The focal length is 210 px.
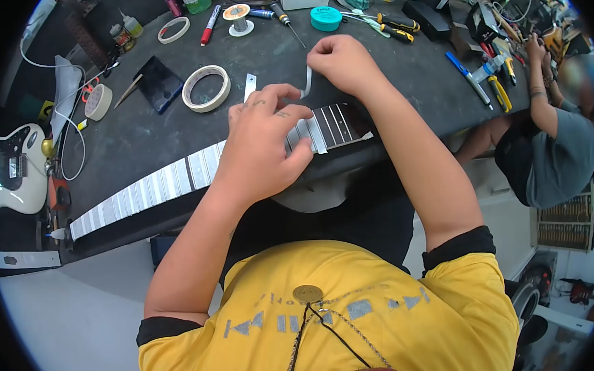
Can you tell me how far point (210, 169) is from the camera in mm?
285

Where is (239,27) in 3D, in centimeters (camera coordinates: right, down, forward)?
(-12.3, -32.6, 32.9)

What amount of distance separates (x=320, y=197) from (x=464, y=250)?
867mm

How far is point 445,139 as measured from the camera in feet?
3.417

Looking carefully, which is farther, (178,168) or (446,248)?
(178,168)

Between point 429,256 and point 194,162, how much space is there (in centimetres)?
38.7

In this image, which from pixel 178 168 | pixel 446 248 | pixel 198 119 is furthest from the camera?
pixel 198 119

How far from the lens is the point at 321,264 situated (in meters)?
0.338

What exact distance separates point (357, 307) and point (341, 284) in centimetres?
7.0

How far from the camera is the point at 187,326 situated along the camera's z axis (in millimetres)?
203

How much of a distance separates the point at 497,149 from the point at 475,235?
89.7 cm

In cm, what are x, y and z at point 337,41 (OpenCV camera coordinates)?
(5.6, -20.2, 23.9)

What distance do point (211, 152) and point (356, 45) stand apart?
0.846 feet

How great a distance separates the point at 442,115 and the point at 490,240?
260 mm

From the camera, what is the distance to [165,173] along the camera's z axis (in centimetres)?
28.0

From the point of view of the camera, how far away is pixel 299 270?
32.8 cm

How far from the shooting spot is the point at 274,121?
22.4 centimetres

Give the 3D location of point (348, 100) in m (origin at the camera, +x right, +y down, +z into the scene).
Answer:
(0.081, -0.136, 0.307)

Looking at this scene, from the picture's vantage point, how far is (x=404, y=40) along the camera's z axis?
1.110ft

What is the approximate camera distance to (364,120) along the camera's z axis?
30.9cm

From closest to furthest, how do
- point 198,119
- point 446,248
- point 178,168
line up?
point 446,248 → point 178,168 → point 198,119

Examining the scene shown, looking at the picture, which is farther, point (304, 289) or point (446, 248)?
point (304, 289)
